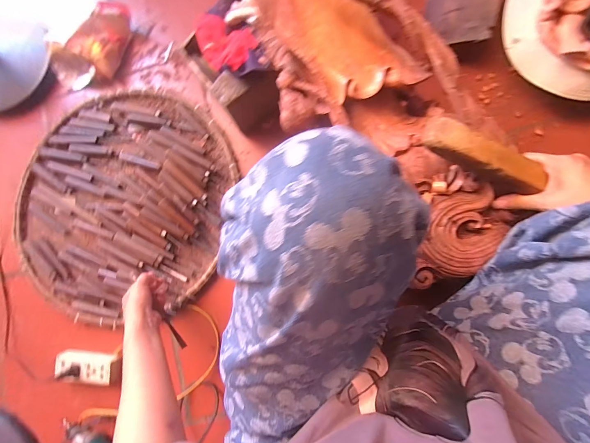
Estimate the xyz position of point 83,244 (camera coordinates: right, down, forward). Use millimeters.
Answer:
(-483, 54, 671)

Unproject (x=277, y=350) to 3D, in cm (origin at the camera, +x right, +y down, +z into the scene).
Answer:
(-1.4, 10.3, 23.4)

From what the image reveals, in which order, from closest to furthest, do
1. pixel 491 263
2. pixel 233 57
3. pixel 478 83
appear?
pixel 491 263 < pixel 233 57 < pixel 478 83

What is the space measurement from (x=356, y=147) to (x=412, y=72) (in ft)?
1.02

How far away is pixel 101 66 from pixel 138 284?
53.7cm

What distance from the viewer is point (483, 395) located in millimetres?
217

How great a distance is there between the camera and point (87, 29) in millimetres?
664

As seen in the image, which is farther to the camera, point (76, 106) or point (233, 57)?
point (76, 106)

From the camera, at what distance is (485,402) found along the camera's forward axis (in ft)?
0.69

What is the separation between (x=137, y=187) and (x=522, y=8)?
0.86 meters

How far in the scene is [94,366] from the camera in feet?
1.97

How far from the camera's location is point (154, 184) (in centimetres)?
65.4

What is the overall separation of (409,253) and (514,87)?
0.63m

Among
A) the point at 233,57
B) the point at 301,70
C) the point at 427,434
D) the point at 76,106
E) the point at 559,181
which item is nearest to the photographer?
the point at 427,434

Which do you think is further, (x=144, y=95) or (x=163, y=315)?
(x=144, y=95)

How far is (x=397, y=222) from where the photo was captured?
19.0 cm

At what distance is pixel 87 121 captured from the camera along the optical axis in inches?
27.32

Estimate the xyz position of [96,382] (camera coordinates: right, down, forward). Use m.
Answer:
(-0.410, 0.331, 0.601)

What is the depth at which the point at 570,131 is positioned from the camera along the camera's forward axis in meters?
0.59

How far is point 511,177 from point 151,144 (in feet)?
2.24

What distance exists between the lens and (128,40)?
2.320 ft

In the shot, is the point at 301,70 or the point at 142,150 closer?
the point at 301,70

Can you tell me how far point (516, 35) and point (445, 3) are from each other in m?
0.16
